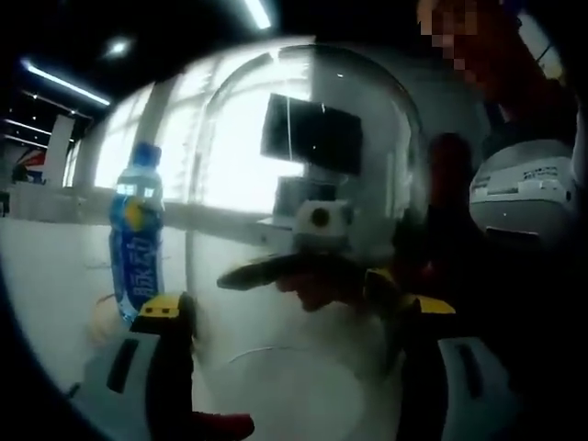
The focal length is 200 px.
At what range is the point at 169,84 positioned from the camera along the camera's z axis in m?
1.74

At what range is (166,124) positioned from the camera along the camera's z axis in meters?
1.68

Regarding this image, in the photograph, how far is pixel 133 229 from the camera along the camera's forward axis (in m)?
0.14

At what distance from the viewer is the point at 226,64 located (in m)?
1.57

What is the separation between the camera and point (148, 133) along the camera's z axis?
5.734 ft

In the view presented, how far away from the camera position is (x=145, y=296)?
0.489ft

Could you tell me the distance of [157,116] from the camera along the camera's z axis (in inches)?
68.20

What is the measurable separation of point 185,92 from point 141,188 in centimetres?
238.1

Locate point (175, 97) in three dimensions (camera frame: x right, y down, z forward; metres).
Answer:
(-1.487, -1.419, 1.681)

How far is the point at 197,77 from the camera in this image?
1.64 m

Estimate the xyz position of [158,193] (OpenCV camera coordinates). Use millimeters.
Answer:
(-151, -23, 168)

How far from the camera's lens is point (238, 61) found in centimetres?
154.8

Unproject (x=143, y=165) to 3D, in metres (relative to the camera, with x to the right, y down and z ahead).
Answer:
(-0.166, -0.053, 0.154)

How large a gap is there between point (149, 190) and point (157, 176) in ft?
0.07
